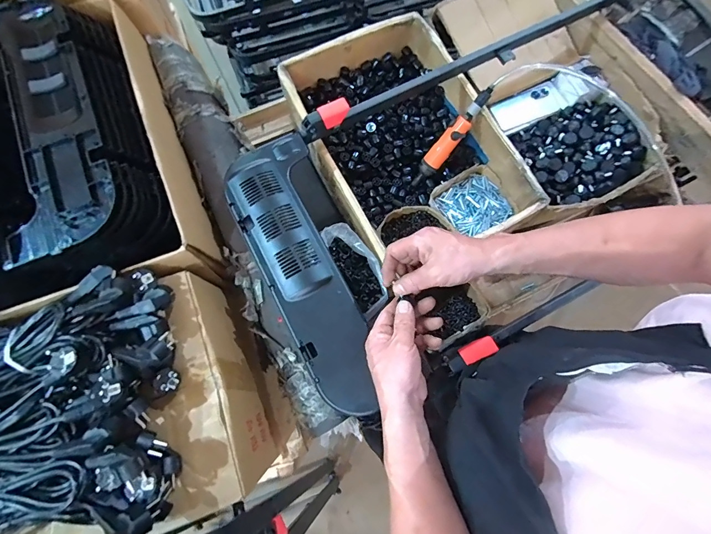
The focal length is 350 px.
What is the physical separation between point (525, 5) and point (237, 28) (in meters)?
0.935

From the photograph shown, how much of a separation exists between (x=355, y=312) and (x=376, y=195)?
0.344 m

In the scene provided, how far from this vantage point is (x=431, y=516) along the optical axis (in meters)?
0.374

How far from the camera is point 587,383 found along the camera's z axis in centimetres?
30.3

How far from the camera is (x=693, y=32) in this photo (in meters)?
0.758

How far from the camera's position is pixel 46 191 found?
51.8cm

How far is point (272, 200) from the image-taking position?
587 millimetres

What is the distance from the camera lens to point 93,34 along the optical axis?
2.081ft

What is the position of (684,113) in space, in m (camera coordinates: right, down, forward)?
(0.685, -0.319, 0.736)

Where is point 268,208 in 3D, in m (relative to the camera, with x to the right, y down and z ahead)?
(-0.143, -0.097, 0.582)

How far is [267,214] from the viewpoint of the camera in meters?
0.580

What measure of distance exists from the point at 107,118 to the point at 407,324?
0.569 m

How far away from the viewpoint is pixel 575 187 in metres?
0.764

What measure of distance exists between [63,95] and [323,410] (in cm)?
64.7

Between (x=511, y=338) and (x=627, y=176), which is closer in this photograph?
(x=511, y=338)

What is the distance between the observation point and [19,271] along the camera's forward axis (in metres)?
0.514

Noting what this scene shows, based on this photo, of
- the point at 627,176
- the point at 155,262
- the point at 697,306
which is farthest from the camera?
the point at 627,176

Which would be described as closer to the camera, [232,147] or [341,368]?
[341,368]

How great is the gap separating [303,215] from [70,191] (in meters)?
0.337

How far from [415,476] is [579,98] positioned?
88.2cm

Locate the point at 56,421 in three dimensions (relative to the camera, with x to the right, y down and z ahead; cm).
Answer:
(-36.6, 18.9, 43.2)

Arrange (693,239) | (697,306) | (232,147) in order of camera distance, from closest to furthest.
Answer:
(697,306) < (693,239) < (232,147)

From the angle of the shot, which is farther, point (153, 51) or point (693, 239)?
point (153, 51)
